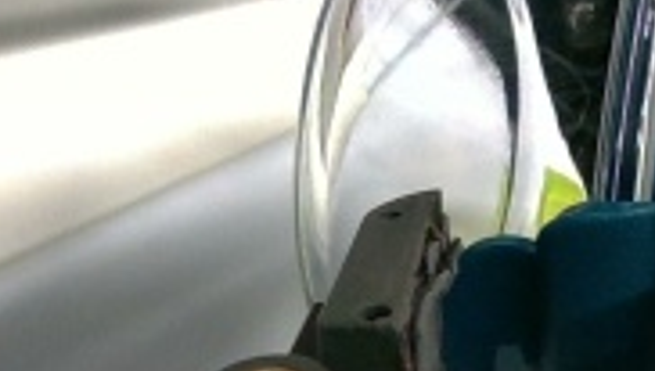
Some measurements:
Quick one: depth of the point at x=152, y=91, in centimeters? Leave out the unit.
36.9

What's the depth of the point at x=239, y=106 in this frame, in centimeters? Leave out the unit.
39.4

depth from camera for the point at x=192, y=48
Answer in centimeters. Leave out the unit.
40.1

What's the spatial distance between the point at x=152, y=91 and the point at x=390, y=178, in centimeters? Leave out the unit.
23.3

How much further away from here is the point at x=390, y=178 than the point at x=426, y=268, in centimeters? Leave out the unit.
6.3

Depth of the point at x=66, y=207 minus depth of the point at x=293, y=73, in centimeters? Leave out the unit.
-12.1

